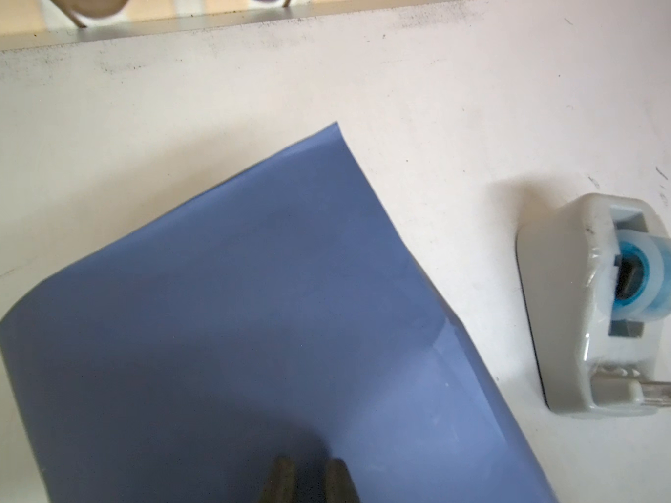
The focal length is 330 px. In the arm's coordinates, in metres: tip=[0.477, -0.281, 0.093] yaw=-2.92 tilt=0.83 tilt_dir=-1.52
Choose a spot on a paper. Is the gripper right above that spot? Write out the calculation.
Paper: at (256, 332)
Spot straight below the gripper: (312, 476)
Gap right in the picture ≈ -0.019 m
Gap up in the picture ≈ 0.039 m
Picture right, in the arm's axes = (cos(yaw), sin(yaw)) = (cos(-2.92), sin(-2.92)) = (-0.976, -0.220)
Picture up, in the arm's axes = (-sin(yaw), cos(yaw)) = (0.220, -0.976)
Move = gap right × picture right + gap up × picture up = -0.019 × (-0.976, -0.220) + 0.039 × (0.220, -0.976) = (0.027, -0.034) m
New position = tip + move = (0.477, -0.281) + (0.027, -0.034) = (0.504, -0.315) m
Distance to move = √(0.027² + (-0.034)²) = 0.043 m
Lined up (within 0.02 m)? 0.043 ≥ 0.02, so no
